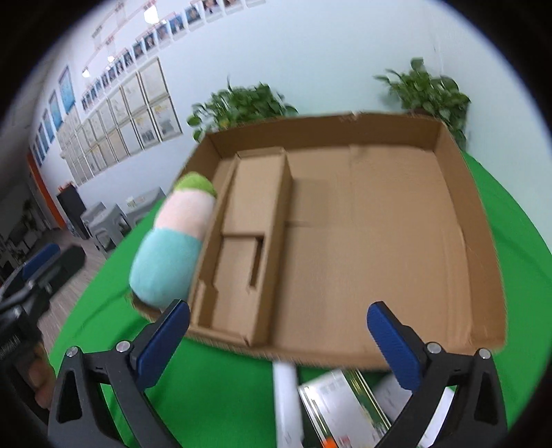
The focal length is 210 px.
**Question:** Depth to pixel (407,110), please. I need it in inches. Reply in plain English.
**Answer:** The distance between the camera and pixel (407,110) comes out to 31.1 inches.

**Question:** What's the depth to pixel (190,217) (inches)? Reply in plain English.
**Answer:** The depth of pixel (190,217) is 10.2 inches.

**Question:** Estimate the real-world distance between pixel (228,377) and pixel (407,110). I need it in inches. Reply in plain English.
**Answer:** The direct distance between pixel (228,377) and pixel (407,110) works out to 49.0 inches.

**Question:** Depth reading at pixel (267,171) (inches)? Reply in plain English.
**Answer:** Relative to the camera, pixel (267,171) sits at a depth of 12.4 inches.

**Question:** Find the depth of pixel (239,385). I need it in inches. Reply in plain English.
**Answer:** The distance from the camera to pixel (239,385) is 8.1 inches.

